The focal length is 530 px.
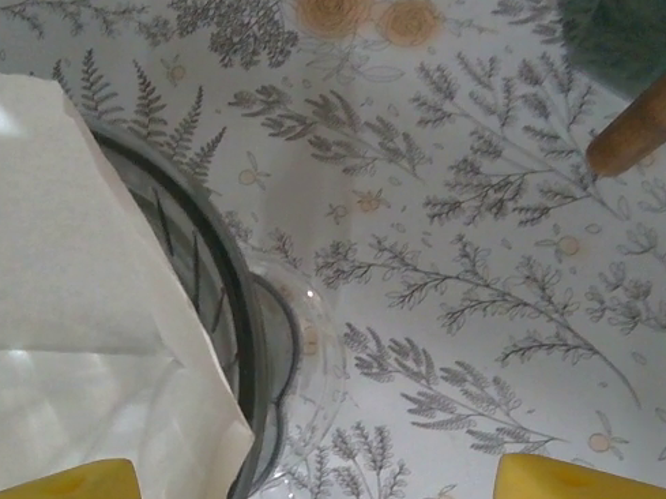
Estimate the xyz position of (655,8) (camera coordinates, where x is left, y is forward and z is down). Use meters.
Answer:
(-0.157, 0.270, -0.117)

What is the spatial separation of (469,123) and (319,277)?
0.106 metres

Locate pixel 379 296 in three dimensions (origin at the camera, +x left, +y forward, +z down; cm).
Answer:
(-2.2, 25.8, 2.3)

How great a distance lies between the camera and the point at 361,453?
0.806 feet

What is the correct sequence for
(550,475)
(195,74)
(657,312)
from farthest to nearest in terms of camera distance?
(195,74) → (657,312) → (550,475)

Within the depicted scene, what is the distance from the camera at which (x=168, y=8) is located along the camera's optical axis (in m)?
0.300

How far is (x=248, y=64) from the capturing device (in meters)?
0.289

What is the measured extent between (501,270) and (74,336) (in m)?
0.190

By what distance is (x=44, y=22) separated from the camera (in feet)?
1.011

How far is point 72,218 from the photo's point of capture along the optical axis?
109 millimetres

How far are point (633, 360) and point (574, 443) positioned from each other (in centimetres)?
4.6

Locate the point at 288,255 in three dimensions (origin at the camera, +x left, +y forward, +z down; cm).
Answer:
(2.3, 26.7, 0.3)

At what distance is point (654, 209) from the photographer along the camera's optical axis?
0.828ft

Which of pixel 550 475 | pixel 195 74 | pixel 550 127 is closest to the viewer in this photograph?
pixel 550 475

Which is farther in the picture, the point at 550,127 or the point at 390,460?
the point at 550,127

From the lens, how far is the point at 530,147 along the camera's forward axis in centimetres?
26.4

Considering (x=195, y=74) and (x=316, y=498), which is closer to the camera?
(x=316, y=498)

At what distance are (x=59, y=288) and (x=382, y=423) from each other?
167mm

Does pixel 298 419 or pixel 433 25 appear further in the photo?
pixel 433 25

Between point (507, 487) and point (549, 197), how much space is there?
196 mm

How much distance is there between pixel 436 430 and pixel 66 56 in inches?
11.24

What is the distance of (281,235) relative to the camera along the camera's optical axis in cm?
26.9

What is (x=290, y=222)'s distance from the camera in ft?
0.886
